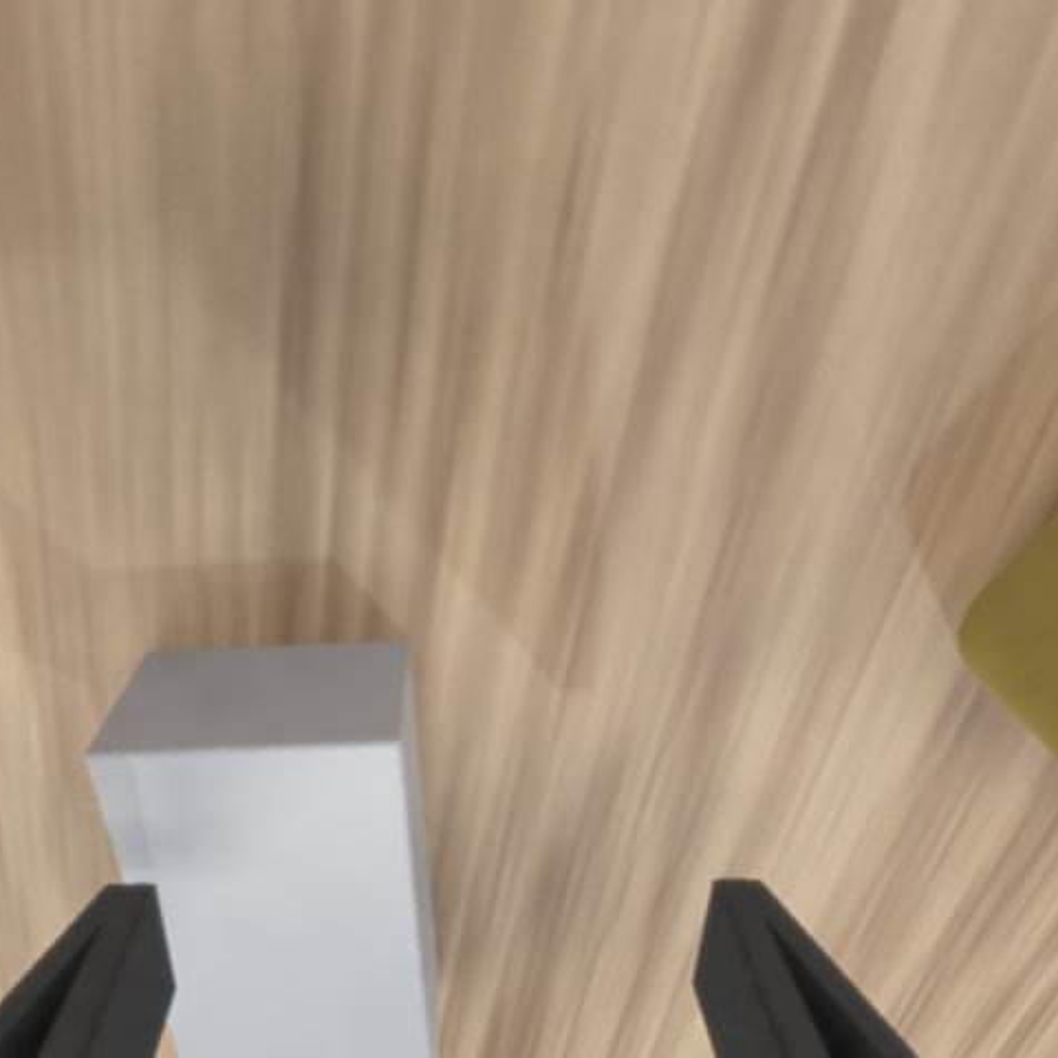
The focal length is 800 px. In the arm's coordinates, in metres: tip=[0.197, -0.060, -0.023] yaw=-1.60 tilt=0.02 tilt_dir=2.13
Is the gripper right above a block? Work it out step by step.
Block: at (278, 845)
Going straight down, the gripper lands at: (440, 741)
Error right in the image ~ -0.021 m
Error up in the image ~ 0.002 m
Image right, in the arm's axes = (cos(yaw), sin(yaw)) = (cos(-1.60), sin(-1.60)) = (-0.029, -1.000)
Image up, in the arm's axes = (-sin(yaw), cos(yaw)) = (1.000, -0.029)
Move = error right * image right + error up * image up = -0.021 * (-0.029, -1.000) + 0.002 * (1.000, -0.029) = (0.003, 0.021) m
Target = tip + move = (0.197, -0.060) + (0.003, 0.021) = (0.200, -0.039) m
Distance to move = sqrt(0.003**2 + 0.021**2) = 0.021 m
Lined up (within 0.02 m)? 0.021 >= 0.02, so no
